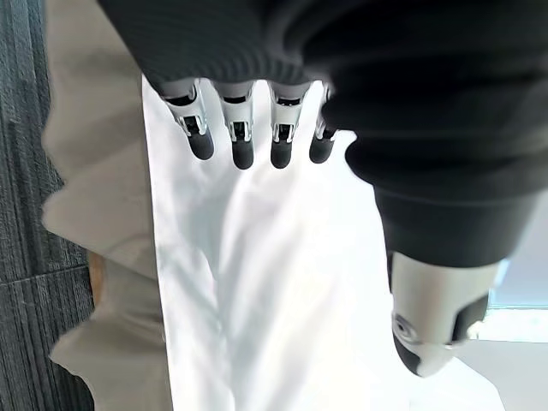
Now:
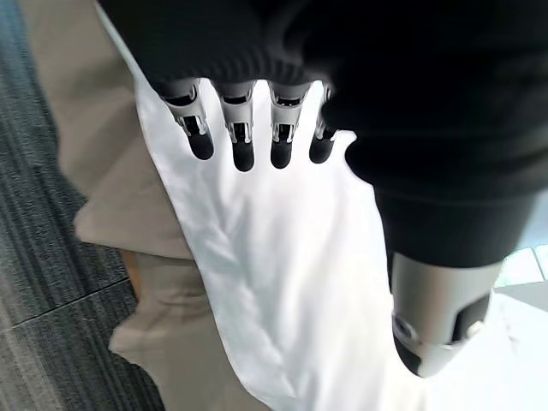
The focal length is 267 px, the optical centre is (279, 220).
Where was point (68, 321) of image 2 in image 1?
[4, 301]
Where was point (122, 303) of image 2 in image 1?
[71, 292]
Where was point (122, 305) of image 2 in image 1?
[70, 294]
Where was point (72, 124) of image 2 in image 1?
[68, 101]
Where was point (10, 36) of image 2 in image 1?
out of view
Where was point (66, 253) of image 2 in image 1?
[20, 224]
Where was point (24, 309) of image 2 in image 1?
out of view
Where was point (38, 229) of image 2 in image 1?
out of view
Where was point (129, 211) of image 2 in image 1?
[110, 213]
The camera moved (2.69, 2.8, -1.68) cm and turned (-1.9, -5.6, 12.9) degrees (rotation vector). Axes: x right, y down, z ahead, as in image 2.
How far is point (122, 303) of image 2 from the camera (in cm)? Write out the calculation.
In image 1: (71, 292)
Lens distortion: small
With the camera's turn undone = (71, 292) rotated by (1.9, 5.6, -12.9) degrees = (130, 317)
Parallax in y = 317 - 303 = 14 px
Pixels from centre = 317 - 220 = 97 px
Depth = (focal length * move down - pixels from centre * move ahead) / parallax = (267 * 2.8 - 97 * (-1.68)) / 14 = (747.6 - (-162.96)) / 14 = 910.56 / 14 = 65.0 cm
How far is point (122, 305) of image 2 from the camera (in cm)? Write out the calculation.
In image 1: (70, 294)
Lens distortion: small
With the camera's turn undone = (70, 294) rotated by (1.9, 5.6, -12.9) degrees = (130, 319)
Parallax in y = 319 - 305 = 14 px
Pixels from centre = 319 - 220 = 99 px
Depth = (focal length * move down - pixels from centre * move ahead) / parallax = (267 * 2.8 - 99 * (-1.68)) / 14 = (747.6 - (-166.32)) / 14 = 913.92 / 14 = 65.3 cm
